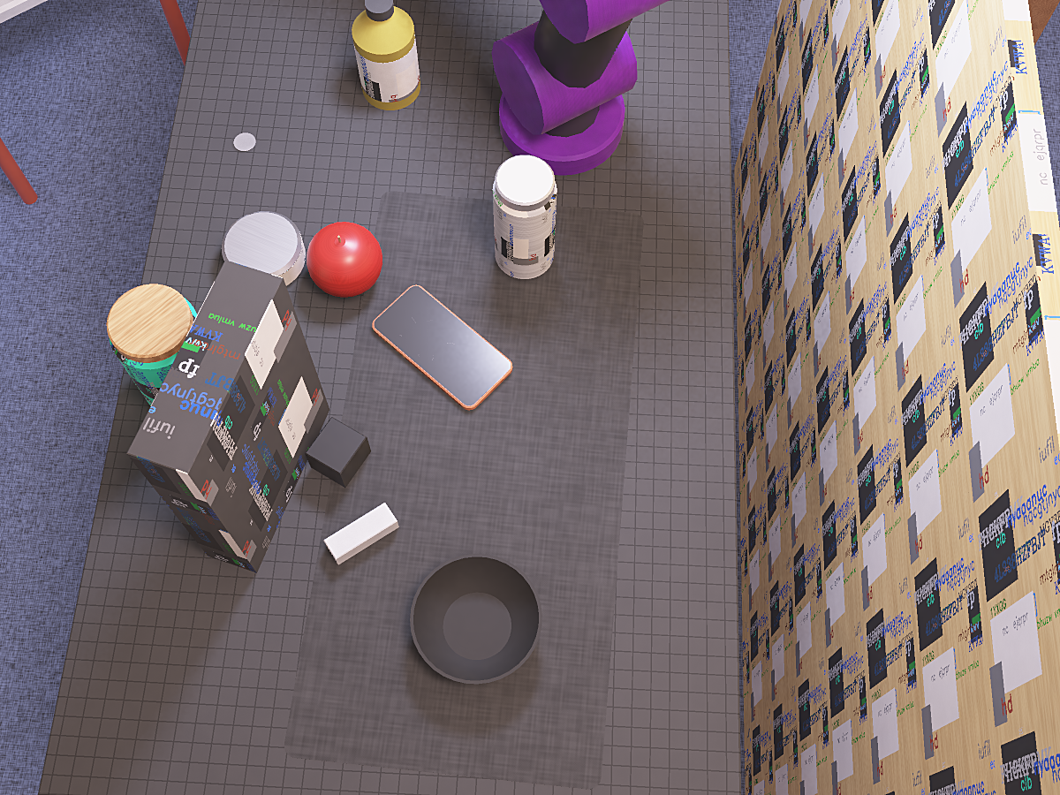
Prompt: Between pixel (93, 330) and the can near (266, 245), what's closest to the camera? Reply in plain English.
Response: That's the can near (266, 245).

Prompt: distance pixel (208, 474) and the can near (266, 245)
In metres, please. Reply in plain English.
Response: Close to 0.39 m.

Prompt: How far apart, point to point, are the coin near (245, 142) and pixel (541, 248)? In metres, please. Reply in plain English.
Response: ~0.38 m

Prompt: In three-dimensional space, how far apart are pixel (93, 330) and the block near (361, 533)? In metres, please. Reply in plain English.
Response: Just about 1.25 m.

Prompt: The block near (361, 533) is how far from the camera? In metres, please. Reply in plain English.
Response: Its depth is about 1.21 m.

Prompt: Please compute the straight-line distance between pixel (217, 499) and pixel (158, 503). In metres, please. Reply in plain English.
Response: About 0.23 m.

Prompt: Pixel (504, 671) — depth? In metres, please. Reply in plain English.
Response: 1.15 m, roughly.

